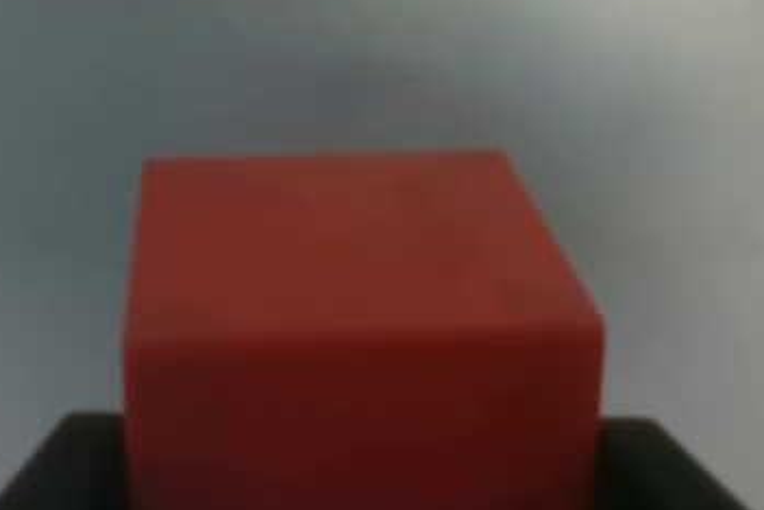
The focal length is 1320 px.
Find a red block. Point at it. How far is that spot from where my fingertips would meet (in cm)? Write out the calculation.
Where the fingertips would meet: at (363, 469), depth ≈ 12.4 cm
Red block: at (366, 345), depth ≈ 10.6 cm
Ahead = object depth − fingertip depth = 10.6 − 12.4 = -1.8 cm
Right of the fingertips ≈ 0.0 cm
Down from the fingertips ≈ -1.4 cm
Distance = √(ahead² + right² + down²) = √((-1.8)² + 0.0² + (-1.4)²) = 2.3 cm
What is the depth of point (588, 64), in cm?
18.4
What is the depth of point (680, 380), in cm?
19.5
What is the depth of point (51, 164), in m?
0.189
